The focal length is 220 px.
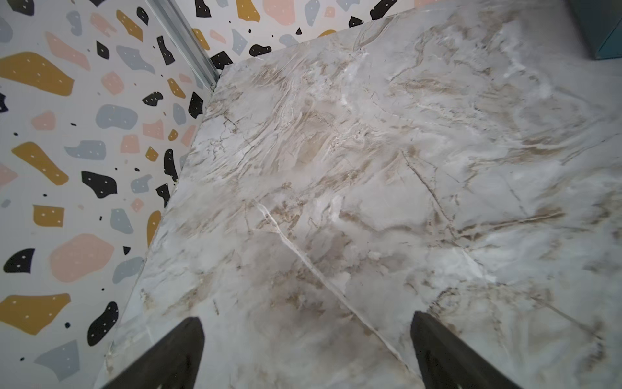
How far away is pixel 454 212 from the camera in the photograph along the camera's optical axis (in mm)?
203

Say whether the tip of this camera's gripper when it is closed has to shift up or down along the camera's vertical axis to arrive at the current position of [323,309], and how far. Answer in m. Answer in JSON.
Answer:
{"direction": "down", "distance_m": 0.039}

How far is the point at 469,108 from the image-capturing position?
9.89 inches

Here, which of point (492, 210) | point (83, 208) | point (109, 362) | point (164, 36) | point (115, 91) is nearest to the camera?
point (492, 210)

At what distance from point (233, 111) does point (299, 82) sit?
0.402 feet

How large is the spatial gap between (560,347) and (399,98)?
26.5 cm

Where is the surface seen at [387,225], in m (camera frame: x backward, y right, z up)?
(-0.214, 0.080, -0.022)

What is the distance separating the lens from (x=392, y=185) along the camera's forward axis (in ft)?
0.762

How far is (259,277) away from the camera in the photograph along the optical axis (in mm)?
225

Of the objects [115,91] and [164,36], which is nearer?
[115,91]

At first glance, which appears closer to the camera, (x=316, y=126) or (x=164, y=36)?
(x=316, y=126)

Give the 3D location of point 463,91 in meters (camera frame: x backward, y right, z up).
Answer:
(-0.265, 0.190, 0.126)

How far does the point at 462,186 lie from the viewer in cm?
21.2

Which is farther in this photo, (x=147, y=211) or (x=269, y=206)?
(x=147, y=211)

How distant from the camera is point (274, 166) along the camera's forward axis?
0.291 meters

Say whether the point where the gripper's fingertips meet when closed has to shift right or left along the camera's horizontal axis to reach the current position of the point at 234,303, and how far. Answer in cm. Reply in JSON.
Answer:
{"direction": "left", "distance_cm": 7.3}

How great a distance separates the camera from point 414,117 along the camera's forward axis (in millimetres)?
267

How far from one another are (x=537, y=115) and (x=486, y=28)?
0.549ft

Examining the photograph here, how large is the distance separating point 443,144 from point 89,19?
1.646ft

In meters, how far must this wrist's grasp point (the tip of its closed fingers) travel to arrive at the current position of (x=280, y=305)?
0.120

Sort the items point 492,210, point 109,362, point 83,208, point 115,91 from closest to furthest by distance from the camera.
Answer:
1. point 492,210
2. point 109,362
3. point 83,208
4. point 115,91

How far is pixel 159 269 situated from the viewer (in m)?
0.263

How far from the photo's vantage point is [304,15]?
40.0cm

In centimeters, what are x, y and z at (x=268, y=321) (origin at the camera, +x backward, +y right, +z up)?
(-20.2, -3.5, -10.3)

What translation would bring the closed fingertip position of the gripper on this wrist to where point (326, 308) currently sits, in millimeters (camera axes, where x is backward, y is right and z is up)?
(-99, 17, -38)

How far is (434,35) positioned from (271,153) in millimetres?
298

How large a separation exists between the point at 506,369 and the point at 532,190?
0.464ft
